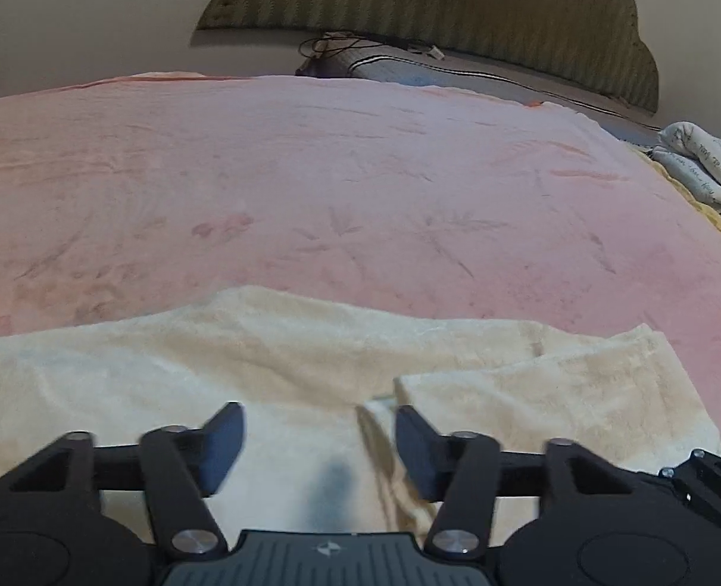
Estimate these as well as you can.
camera-to-surface at (107, 145) distance	15.1 inches
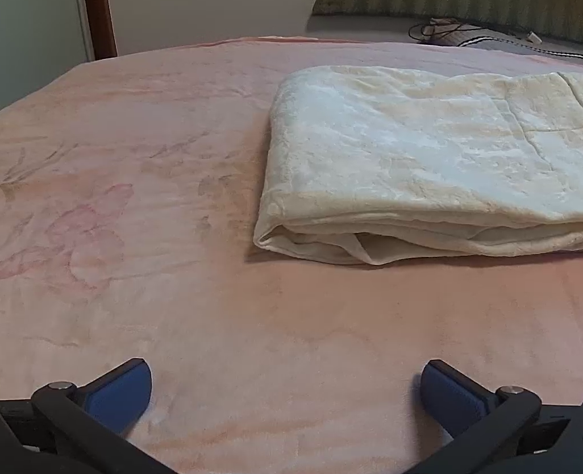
camera-to-surface at (92, 109) distance	15.3 inches
